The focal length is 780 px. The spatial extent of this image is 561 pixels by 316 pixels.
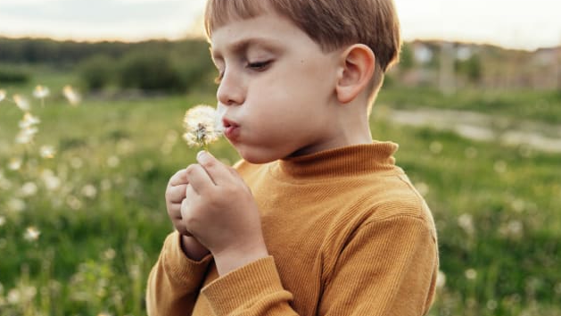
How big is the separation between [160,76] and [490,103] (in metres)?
1.86

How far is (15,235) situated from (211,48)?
72.5 inches

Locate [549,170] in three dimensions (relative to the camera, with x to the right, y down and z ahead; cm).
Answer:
(129, 6, 385)

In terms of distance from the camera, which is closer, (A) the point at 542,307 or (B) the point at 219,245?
(B) the point at 219,245

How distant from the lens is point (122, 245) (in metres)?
2.84

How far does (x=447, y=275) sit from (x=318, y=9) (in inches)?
73.8

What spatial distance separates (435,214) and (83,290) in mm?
1531

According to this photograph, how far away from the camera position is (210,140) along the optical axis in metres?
1.39

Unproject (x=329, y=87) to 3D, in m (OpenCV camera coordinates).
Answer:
(0.08, -0.12, 1.30)

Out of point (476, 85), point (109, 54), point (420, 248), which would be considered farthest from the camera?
point (476, 85)

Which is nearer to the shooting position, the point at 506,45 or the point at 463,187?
the point at 506,45

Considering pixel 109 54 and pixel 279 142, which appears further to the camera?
pixel 109 54

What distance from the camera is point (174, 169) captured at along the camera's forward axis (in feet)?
11.1

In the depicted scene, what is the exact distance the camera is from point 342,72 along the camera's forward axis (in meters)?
1.30

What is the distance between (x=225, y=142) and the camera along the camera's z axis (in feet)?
12.9

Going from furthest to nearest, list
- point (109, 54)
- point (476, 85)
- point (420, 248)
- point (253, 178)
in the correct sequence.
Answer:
point (476, 85)
point (109, 54)
point (253, 178)
point (420, 248)

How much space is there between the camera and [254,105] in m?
1.28

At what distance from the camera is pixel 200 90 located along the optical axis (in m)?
4.38

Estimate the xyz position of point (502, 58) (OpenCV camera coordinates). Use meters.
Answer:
(0.96, -0.43, 3.45)

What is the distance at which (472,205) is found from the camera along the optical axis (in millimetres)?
3391

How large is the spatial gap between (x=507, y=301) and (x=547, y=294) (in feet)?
0.68

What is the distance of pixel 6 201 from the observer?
306 centimetres

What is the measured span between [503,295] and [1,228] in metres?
1.85
